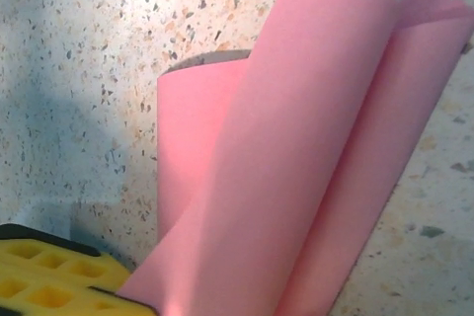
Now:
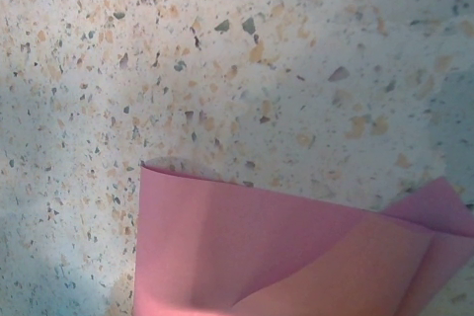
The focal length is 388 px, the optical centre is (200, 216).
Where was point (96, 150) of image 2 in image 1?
[154, 7]
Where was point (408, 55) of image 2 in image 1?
out of view
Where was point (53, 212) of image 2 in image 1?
[107, 93]
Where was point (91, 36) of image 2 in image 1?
out of view
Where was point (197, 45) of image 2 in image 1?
out of view
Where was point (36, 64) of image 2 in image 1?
out of view
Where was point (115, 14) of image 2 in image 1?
out of view
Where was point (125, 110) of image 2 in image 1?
out of view
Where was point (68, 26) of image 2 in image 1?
out of view
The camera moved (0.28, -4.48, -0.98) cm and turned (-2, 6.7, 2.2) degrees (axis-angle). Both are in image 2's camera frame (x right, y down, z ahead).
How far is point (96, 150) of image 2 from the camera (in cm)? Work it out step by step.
In image 1: (154, 7)
Lens distortion: small
Without the rotation = (154, 7) rotated by (2, -6.7, -2.2) degrees = (97, -13)
Disparity in y = -13 - 150 = -163 px
Pixels from centre = -13 - 216 = -229 px
Depth = (focal length * move down - pixels from centre * move ahead) / disparity = (388 * (-4.48) - (-229) * (-0.98)) / (-163) = (-1738.24 - 224.42) / (-163) = -1962.66 / (-163) = 12.0 cm
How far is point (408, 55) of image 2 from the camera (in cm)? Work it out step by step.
In image 1: out of view, so can't triangulate
Depth by eye: about 6.7 cm
